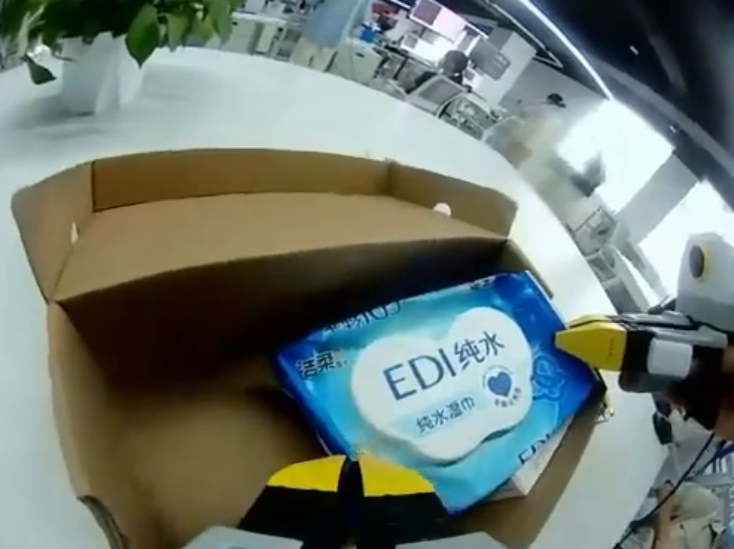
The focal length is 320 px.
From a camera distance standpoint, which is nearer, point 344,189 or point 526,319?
point 526,319

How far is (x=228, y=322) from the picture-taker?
13.3cm

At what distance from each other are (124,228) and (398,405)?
0.548 ft

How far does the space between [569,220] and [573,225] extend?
9.1 cm

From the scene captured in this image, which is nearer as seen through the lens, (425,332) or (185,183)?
(425,332)

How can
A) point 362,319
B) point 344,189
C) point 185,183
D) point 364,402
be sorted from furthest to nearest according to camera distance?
point 344,189, point 185,183, point 362,319, point 364,402

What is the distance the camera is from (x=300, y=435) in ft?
0.505

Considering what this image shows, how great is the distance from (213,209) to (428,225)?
0.478ft

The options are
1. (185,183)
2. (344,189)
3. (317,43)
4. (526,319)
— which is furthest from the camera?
(317,43)

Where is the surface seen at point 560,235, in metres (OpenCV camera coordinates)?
(0.534, -0.121, 0.747)

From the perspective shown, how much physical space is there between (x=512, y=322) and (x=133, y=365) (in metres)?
0.208

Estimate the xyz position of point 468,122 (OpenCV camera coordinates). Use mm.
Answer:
(1035, -1570, 2829)

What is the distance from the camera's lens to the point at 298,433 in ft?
0.507

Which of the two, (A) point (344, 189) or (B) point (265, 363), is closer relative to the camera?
(B) point (265, 363)

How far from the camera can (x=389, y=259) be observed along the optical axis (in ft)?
0.556

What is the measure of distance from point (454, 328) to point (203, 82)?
58.3 cm

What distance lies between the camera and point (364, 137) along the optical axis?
500mm

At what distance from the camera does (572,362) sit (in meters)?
0.161

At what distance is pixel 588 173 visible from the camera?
3.514m

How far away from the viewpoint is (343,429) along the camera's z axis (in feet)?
0.380

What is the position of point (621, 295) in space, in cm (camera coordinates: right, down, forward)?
(170.6, 7.5, 158.7)

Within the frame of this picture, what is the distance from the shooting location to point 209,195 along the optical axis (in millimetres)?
222

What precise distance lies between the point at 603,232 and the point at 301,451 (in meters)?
4.558
